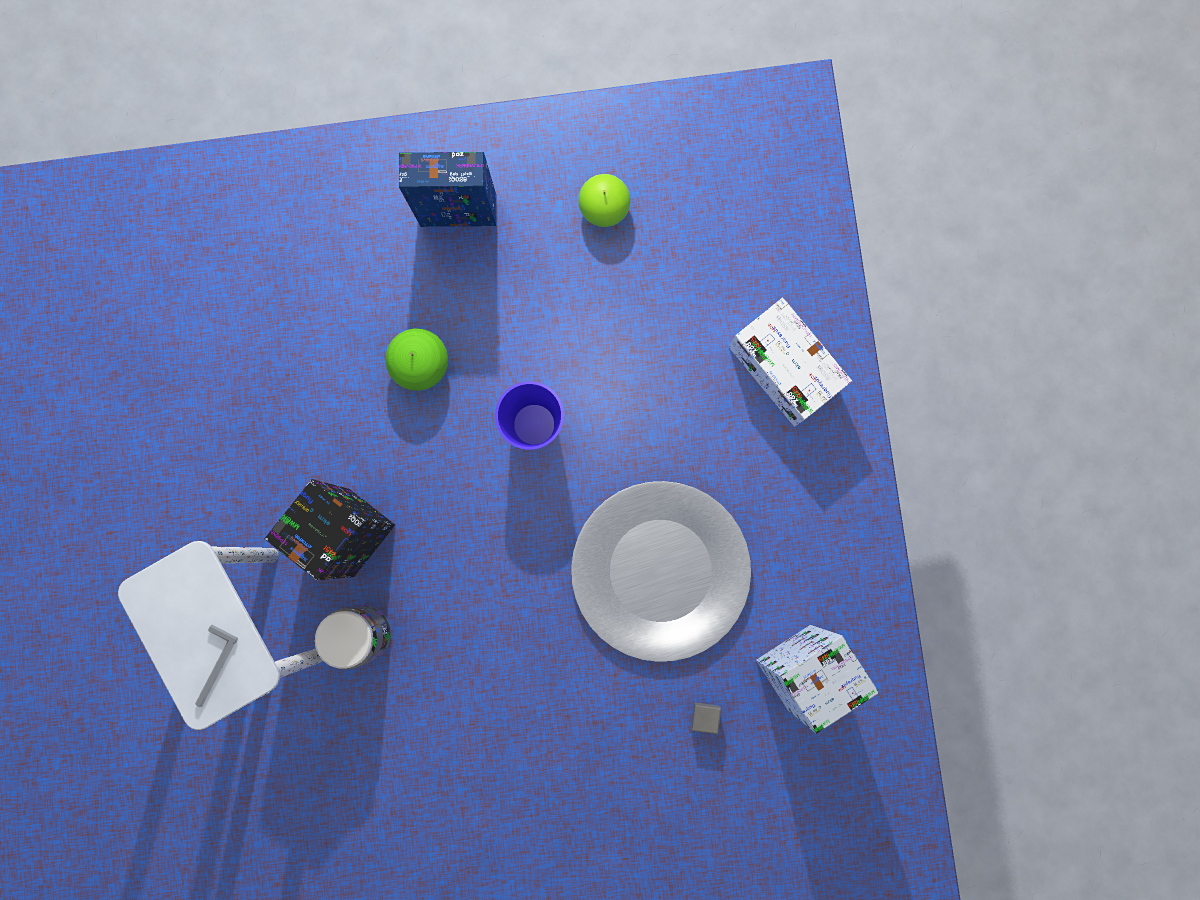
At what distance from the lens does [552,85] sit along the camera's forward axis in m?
2.450

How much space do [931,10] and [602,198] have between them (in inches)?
52.84

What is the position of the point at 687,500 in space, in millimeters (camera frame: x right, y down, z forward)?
(103, 59, 1458)

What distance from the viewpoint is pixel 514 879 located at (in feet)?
4.702

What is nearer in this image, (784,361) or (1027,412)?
(784,361)

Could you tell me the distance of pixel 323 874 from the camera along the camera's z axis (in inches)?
56.45

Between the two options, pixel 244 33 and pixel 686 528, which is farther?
pixel 244 33

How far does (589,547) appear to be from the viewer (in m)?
1.453

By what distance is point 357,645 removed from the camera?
1.339m

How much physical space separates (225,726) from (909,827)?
80.4 centimetres

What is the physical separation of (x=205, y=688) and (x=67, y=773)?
1.240 feet

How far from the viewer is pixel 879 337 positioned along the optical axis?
2406mm

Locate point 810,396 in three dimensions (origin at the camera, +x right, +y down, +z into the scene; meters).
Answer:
(0.238, -0.060, 1.401)

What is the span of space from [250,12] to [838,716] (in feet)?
6.248

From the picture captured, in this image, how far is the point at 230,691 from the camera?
3.932ft

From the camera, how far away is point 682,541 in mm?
1462
